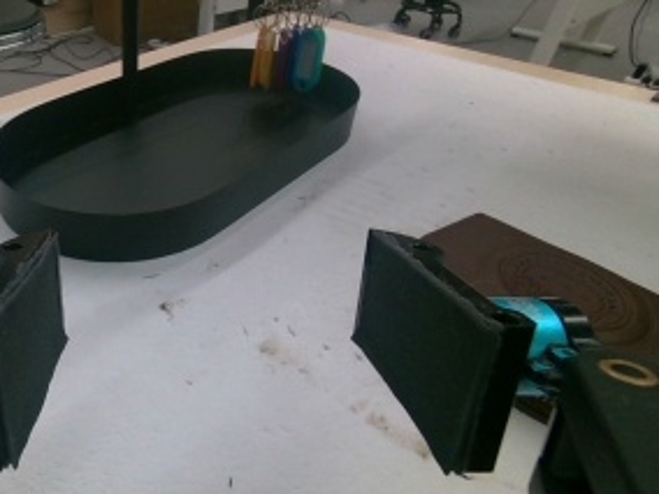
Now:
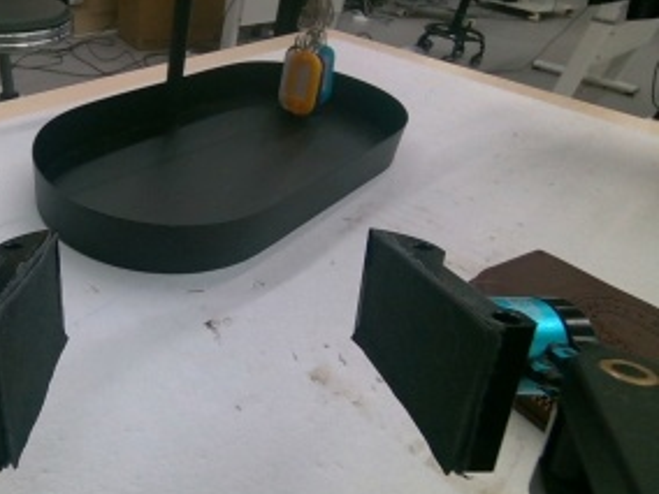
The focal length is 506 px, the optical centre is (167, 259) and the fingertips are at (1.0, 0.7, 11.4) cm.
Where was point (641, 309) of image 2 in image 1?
[571, 262]
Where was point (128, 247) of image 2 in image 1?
[86, 238]
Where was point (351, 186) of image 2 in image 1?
[307, 165]
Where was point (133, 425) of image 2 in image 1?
[90, 407]
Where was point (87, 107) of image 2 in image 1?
[44, 107]
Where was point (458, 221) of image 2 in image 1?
[410, 192]
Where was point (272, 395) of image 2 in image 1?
[222, 368]
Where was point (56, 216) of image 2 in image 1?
[16, 215]
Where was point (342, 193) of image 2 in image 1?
[298, 172]
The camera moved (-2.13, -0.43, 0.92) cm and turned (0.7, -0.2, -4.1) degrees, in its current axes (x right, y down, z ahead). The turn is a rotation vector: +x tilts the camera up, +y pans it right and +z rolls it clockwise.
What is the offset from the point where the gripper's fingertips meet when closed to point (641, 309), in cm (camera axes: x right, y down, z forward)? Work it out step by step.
In image 1: (571, 262)
Lens distortion: small
With the camera's turn undone = (571, 262) rotated by (-0.7, 0.2, 4.1) degrees = (573, 297)
Disparity in x = 573 − 641 = -68 px
Pixels from centre = 573 − 167 = 406 px
Depth = (focal length × move right − pixels from centre × move ahead) / disparity = (506 × (-2.13) − 406 × 0.92) / (-68) = (-1077.78 − 373.52) / (-68) = -1451.3 / (-68) = 21.3 cm
Right of the camera ≈ 20.2 cm
Down from the camera ≈ 2.1 cm
Offset = (right, down, depth) − fingertips = (20.2, 2.1, 21.3) − (1.0, 0.7, 11.4) = (19.2, 1.4, 9.9) cm
Would closing now pinch that exact spot? no
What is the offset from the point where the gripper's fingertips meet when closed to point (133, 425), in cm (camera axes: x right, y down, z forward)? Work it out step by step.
In image 1: (90, 407)
Lens distortion: small
With the camera's turn undone = (90, 407) rotated by (-0.7, 0.2, 4.1) degrees = (81, 408)
Disparity in x = 81 − 133 = -52 px
Pixels from centre = 81 − 167 = -86 px
Depth = (focal length × move right − pixels from centre × move ahead) / disparity = (506 × (-2.13) − (-86) × 0.92) / (-52) = (-1077.78 − (-79.12)) / (-52) = -998.66 / (-52) = 19.2 cm
Right of the camera = (x − centre x) × depth / focal length = (133 − 167) × 19.2 / 506 = -1.3 cm
Down from the camera = (y − centre y) × depth / focal length = (425 − 259) × 19.2 / 506 = 6.3 cm
Offset = (right, down, depth) − fingertips = (-1.3, 6.3, 19.2) − (1.0, 0.7, 11.4) = (-2.3, 5.6, 7.8) cm
Would closing now pinch that exact spot? no
